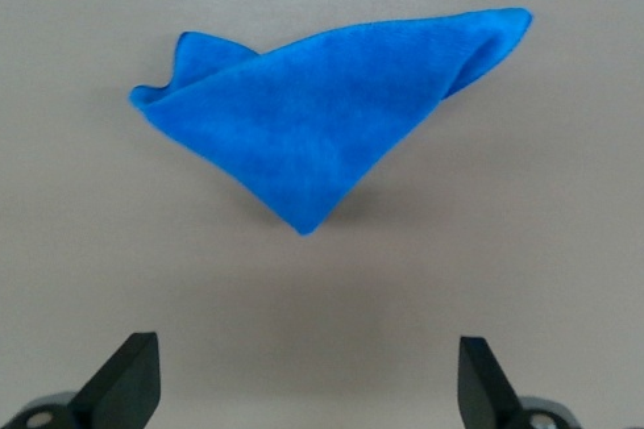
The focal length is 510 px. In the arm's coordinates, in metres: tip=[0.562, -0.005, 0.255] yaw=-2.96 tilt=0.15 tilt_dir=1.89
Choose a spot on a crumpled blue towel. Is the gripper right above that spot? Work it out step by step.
Crumpled blue towel: at (324, 107)
Going straight down, the gripper lands at: (323, 160)
Gap right in the picture ≈ 0.002 m
Gap up in the picture ≈ 0.040 m
Picture right, in the arm's axes = (cos(yaw), sin(yaw)) = (cos(-2.96), sin(-2.96)) = (-0.984, -0.181)
Picture up, in the arm's axes = (-sin(yaw), cos(yaw)) = (0.181, -0.984)
Move = gap right × picture right + gap up × picture up = 0.002 × (-0.984, -0.181) + 0.040 × (0.181, -0.984) = (0.005, -0.040) m
Target = tip + move = (0.562, -0.005) + (0.005, -0.040) = (0.567, -0.045) m
Length of the move = √(0.005² + (-0.040)²) = 0.040 m
Lined up (within 0.02 m)? 0.040 ≥ 0.02, so no
